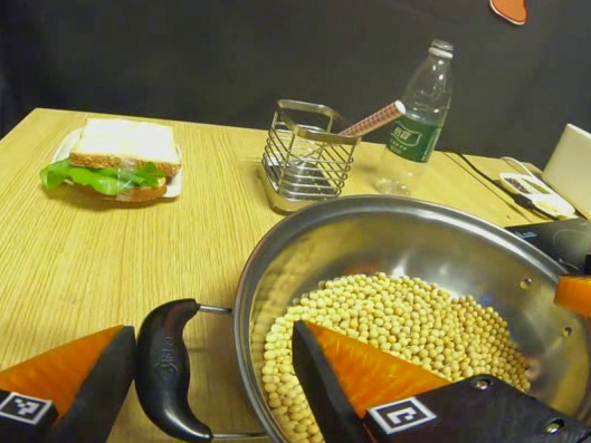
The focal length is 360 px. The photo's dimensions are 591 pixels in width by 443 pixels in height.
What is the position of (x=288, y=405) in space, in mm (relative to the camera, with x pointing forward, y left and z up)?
(173, -3, -116)

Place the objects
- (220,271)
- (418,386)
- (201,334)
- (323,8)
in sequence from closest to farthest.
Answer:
(418,386) → (201,334) → (220,271) → (323,8)

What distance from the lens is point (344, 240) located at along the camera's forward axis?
26.4cm

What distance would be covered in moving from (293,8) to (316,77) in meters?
0.15

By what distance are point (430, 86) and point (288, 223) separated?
0.30 metres

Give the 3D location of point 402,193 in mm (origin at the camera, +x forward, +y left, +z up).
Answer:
(449, -140, 36)

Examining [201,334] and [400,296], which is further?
[400,296]

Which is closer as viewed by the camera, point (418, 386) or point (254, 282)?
point (418, 386)

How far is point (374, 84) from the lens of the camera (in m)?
0.62

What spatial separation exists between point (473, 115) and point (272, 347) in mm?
770

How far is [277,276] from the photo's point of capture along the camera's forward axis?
0.710 feet

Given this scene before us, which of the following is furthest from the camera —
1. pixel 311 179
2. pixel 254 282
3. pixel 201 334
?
pixel 311 179

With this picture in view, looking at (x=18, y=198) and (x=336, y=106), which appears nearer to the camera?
(x=18, y=198)

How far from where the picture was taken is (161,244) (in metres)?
0.27

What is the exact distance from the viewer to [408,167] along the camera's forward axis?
436 mm

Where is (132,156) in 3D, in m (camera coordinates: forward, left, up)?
(0.277, 0.139, 0.060)

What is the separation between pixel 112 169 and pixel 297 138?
185 millimetres

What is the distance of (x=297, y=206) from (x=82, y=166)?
206mm

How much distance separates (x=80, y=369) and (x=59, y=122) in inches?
16.76

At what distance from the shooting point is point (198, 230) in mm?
295

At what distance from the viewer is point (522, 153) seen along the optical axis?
880 mm

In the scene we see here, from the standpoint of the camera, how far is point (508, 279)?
0.28 metres

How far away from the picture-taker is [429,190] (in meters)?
0.49
